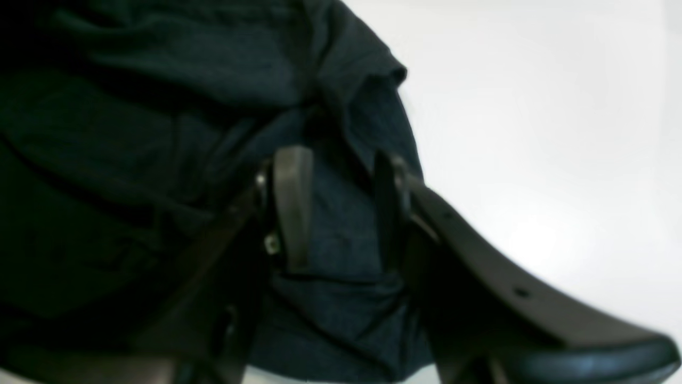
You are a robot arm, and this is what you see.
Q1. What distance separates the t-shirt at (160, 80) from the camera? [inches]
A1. roughly 6.0 inches

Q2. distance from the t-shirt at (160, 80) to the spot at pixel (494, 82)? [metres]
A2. roughly 0.196 metres

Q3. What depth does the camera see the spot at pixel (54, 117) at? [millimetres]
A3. roughly 152 millimetres

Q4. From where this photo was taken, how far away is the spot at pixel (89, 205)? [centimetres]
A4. roughly 14.9 centimetres

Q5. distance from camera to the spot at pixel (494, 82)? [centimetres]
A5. roughly 18.7 centimetres

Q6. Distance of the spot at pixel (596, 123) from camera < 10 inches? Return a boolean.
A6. true

